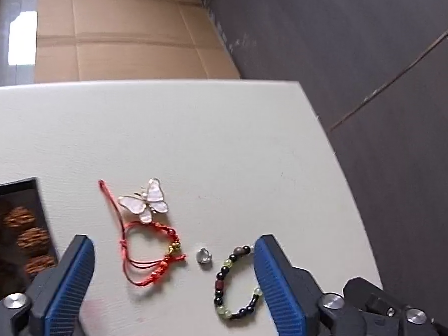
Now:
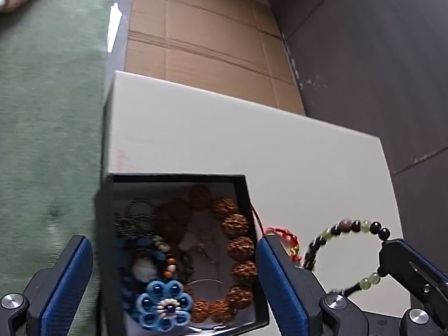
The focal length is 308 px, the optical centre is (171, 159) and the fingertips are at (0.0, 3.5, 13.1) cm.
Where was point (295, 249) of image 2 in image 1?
[175, 247]
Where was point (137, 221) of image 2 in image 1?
out of view
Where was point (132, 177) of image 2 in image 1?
out of view
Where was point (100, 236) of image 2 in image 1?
out of view
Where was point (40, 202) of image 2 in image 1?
out of view
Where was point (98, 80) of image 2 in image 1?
out of view
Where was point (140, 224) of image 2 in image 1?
out of view
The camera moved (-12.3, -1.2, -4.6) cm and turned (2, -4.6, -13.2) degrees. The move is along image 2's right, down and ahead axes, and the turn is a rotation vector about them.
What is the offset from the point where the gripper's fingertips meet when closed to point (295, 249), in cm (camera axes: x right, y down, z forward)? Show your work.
Match in image 1: (175, 247)
Lens distortion: too large to triangulate
Estimated depth ~ 29.0 cm
Right of the camera ~ 12.8 cm
Down from the camera ~ 9.3 cm
From the fingertips = (right, down, depth) - fingertips = (12.8, 9.3, 29.0) - (0.0, 3.5, 13.1) = (12.8, 5.8, 15.9) cm
Between the fingers? no
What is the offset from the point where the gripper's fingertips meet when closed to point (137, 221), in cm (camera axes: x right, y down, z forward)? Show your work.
Match in image 1: out of view, so can't triangulate
Estimated depth ~ 21.7 cm
Right of the camera = (x - centre x) * depth / focal length = (137 - 171) * 21.7 / 308 = -2.4 cm
Down from the camera = (y - centre y) * depth / focal length = (221 - 159) * 21.7 / 308 = 4.4 cm
From the fingertips = (right, down, depth) - fingertips = (-2.4, 4.4, 21.7) - (0.0, 3.5, 13.1) = (-2.4, 0.9, 8.6) cm
Between the fingers? no
